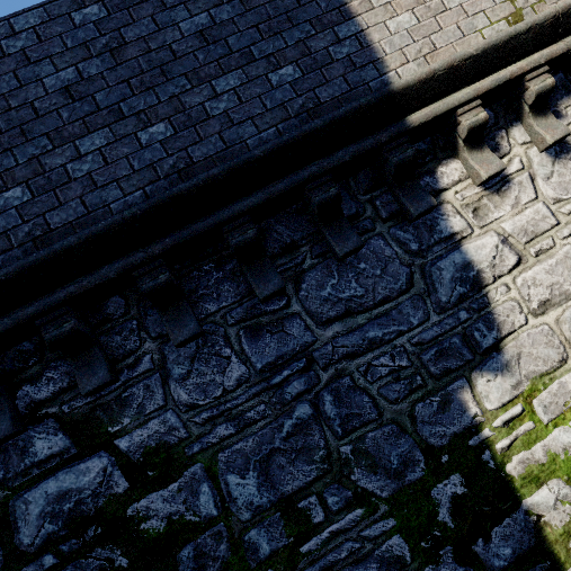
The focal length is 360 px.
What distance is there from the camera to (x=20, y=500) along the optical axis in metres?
3.46

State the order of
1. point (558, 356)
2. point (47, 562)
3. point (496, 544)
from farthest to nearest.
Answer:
1. point (558, 356)
2. point (496, 544)
3. point (47, 562)

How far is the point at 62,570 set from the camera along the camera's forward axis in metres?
3.34

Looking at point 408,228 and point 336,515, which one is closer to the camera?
point 336,515

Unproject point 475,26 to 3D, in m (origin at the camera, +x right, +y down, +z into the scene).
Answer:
(2.19, -2.93, 4.35)

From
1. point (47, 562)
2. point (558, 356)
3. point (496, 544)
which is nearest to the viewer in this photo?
point (47, 562)

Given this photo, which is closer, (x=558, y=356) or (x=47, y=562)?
(x=47, y=562)

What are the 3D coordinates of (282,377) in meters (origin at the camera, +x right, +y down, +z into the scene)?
(-0.03, 1.02, 3.86)

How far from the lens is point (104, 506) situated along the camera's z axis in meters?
3.49

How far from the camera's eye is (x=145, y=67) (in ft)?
13.1

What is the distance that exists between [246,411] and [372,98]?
3.59 m

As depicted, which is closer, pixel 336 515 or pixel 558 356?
pixel 336 515

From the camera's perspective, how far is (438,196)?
442 cm

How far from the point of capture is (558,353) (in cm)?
408

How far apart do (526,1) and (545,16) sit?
30 centimetres

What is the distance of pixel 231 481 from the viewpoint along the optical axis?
3597 millimetres

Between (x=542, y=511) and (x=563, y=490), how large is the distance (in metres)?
0.35

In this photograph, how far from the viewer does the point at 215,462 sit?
11.9 ft

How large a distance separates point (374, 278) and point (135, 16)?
3.79m

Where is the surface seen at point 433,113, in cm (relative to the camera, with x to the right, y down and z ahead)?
(165, -189, 416)

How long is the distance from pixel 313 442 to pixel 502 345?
2.45m

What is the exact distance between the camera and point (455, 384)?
155 inches

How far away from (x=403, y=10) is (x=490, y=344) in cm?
392
